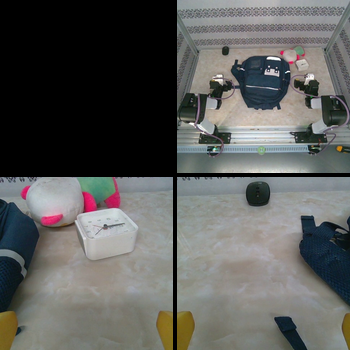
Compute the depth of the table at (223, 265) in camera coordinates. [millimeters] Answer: Approx. 226 mm
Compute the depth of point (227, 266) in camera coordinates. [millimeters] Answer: Approx. 224 mm
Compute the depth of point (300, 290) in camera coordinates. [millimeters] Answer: Approx. 187 mm
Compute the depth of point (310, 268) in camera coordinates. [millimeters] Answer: Approx. 211 mm
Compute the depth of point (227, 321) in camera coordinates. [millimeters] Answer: Approx. 165 mm
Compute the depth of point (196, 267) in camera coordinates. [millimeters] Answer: Approx. 226 mm
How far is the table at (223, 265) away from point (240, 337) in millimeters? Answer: Approx. 110 mm
